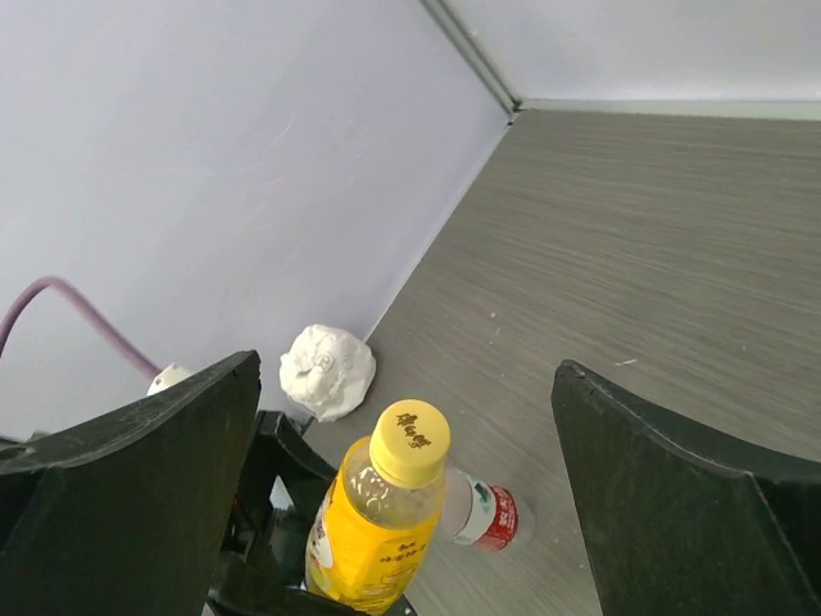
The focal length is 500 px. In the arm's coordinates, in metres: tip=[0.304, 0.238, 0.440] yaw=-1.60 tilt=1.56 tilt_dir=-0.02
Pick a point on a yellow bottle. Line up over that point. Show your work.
Yellow bottle: pixel (372, 531)
Spot straight below the gripper: (735, 587)
Offset right in the image ≈ -0.084 m
Offset up in the image ≈ -0.015 m (measured parallel to the ground, though from here the point appears above the landing spot)
Image right, in the arm's axes = (cos(yaw), sin(yaw)) = (cos(-1.60), sin(-1.60)) = (-0.029, -1.000)
Image up, in the arm's axes = (-sin(yaw), cos(yaw)) = (1.000, -0.029)
Move = offset right * image right + offset up * image up = -0.084 * (-0.029, -1.000) + (-0.015) * (1.000, -0.029) = (-0.013, 0.084) m
Target = tip + move = (0.304, 0.238) + (-0.013, 0.084) = (0.291, 0.322) m
Distance to move = sqrt((-0.013)^2 + 0.084^2) = 0.085 m
Already lined up (within 0.02 m)? 0.085 >= 0.02, so no
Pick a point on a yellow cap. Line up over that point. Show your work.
Yellow cap: pixel (412, 433)
Spot straight below the gripper: (735, 587)
Offset right in the image ≈ -0.041 m
Offset up in the image ≈ 0.013 m
Image right, in the arm's axes = (cos(yaw), sin(yaw)) = (cos(-1.60), sin(-1.60)) = (-0.029, -1.000)
Image up, in the arm's axes = (-sin(yaw), cos(yaw)) = (1.000, -0.029)
Move = offset right * image right + offset up * image up = -0.041 * (-0.029, -1.000) + 0.013 * (1.000, -0.029) = (0.014, 0.041) m
Target = tip + move = (0.304, 0.238) + (0.014, 0.041) = (0.318, 0.279) m
Distance to move = sqrt(0.014^2 + 0.041^2) = 0.043 m
Already lined up (within 0.02 m)? 0.043 >= 0.02, so no
